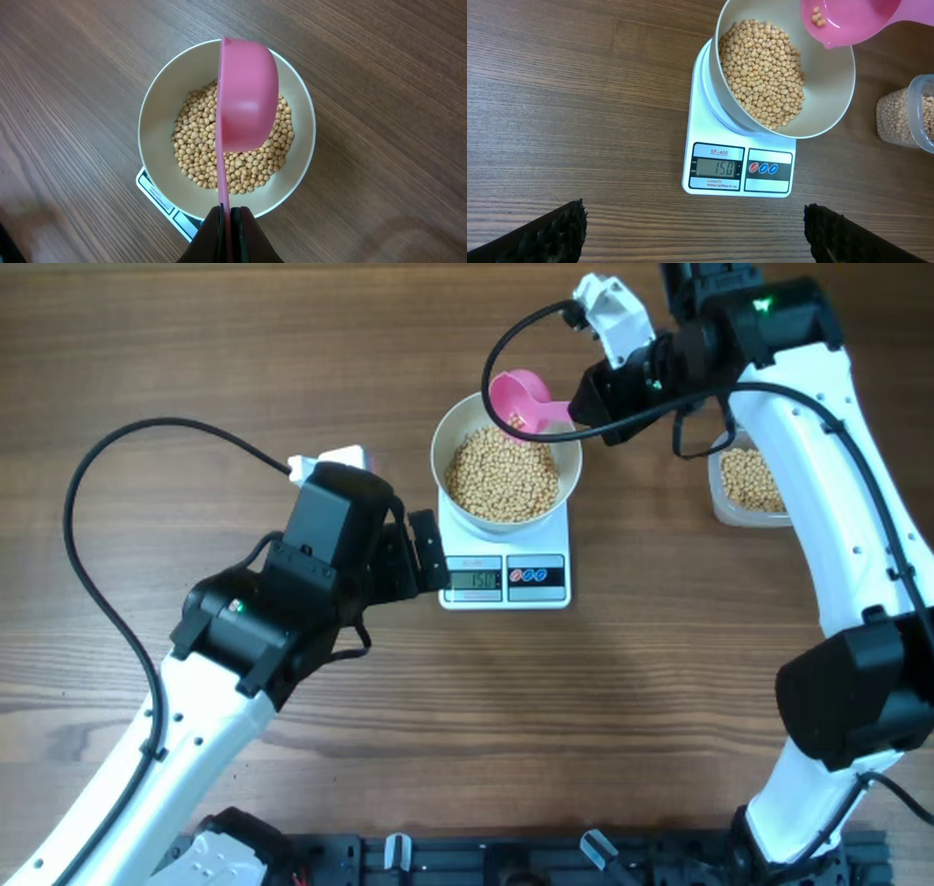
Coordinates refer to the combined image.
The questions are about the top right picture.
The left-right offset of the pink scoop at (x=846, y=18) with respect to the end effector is 124 millimetres to the right.
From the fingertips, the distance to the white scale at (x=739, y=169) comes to 207 millimetres.
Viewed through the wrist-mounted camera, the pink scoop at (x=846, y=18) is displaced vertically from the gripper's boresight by 71 millimetres up.
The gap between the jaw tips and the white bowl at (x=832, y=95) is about 246 millimetres.
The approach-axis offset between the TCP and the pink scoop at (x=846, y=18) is 152 millimetres.
